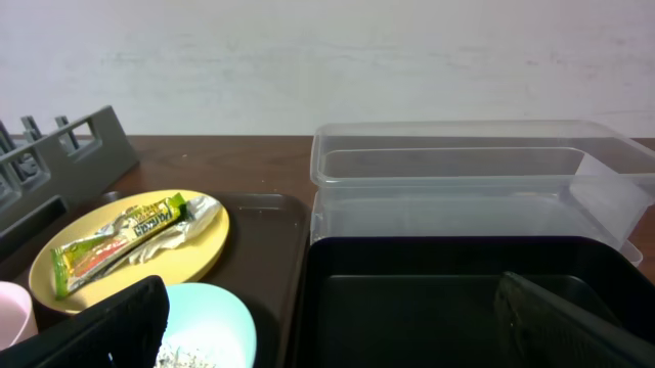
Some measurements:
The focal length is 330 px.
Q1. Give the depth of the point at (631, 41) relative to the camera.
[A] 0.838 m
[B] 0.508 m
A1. B

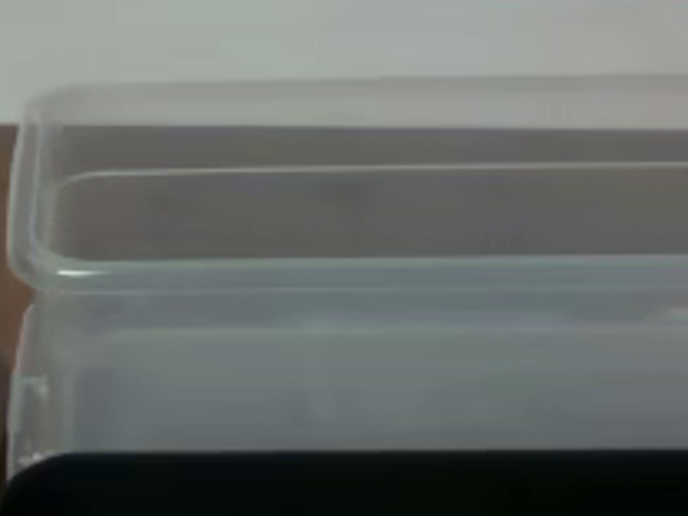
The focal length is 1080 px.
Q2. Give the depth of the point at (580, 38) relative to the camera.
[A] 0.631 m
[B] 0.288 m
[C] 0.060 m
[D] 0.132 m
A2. A

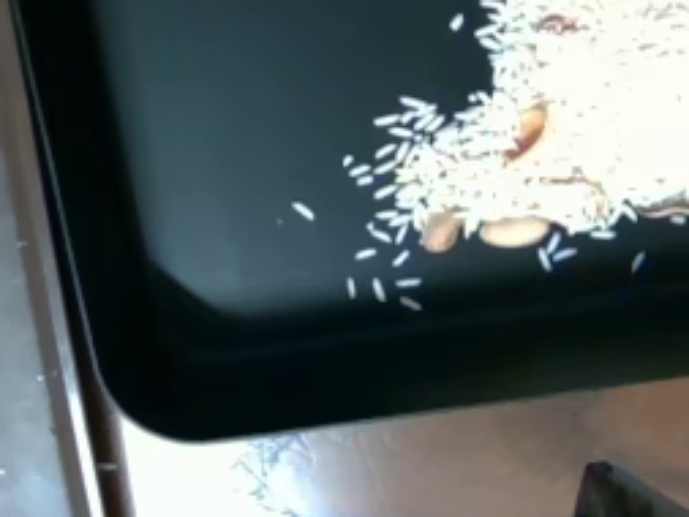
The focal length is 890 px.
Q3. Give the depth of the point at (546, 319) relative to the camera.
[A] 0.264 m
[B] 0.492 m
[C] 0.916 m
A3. A

